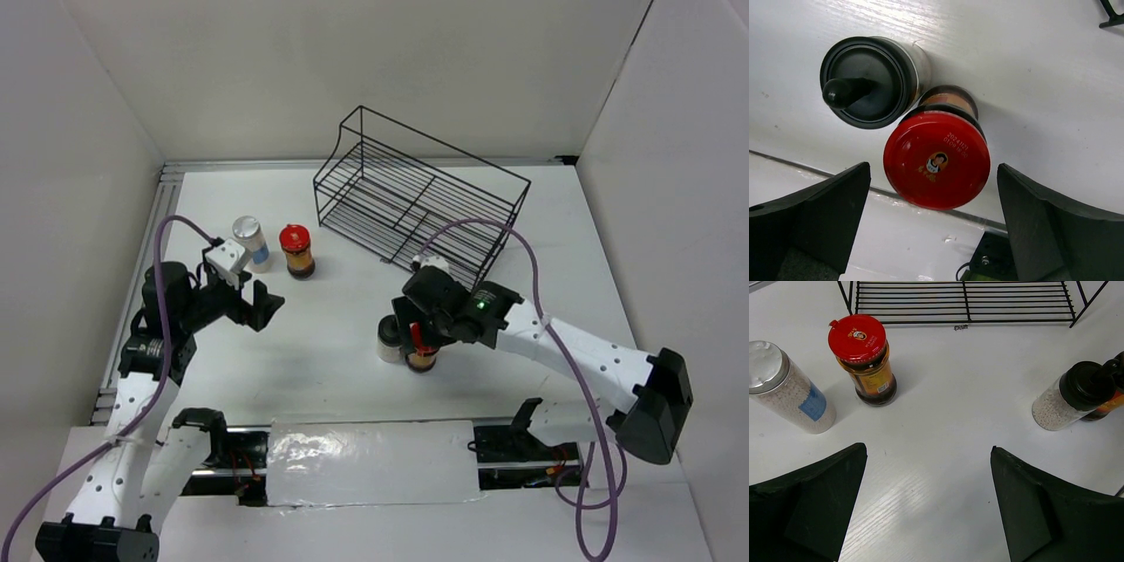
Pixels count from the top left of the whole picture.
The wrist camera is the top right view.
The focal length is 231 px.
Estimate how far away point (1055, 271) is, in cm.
7.3
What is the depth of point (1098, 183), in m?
0.281
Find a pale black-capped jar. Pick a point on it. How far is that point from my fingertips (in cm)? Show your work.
Where the fingertips would meet: pixel (932, 168), depth ≈ 14.9 cm
Pale black-capped jar: pixel (869, 82), depth ≈ 14.6 cm
Forward = object depth - fingertip depth = 14.6 - 14.9 = -0.3 cm
Right of the fingertips ≈ -4.0 cm
Down from the fingertips ≈ -5.5 cm
Total distance = √(forward² + right² + down²) = √((-0.3)² + (-4.0)² + (-5.5)²) = 6.8 cm
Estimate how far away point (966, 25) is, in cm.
23.2
